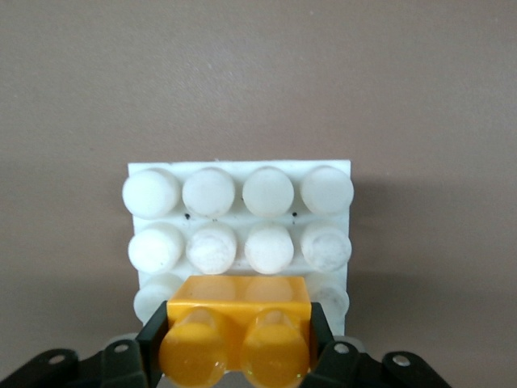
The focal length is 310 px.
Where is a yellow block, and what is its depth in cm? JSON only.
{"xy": [245, 323], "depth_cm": 13.8}
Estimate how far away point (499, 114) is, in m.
0.178
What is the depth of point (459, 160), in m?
0.183
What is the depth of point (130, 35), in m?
0.166
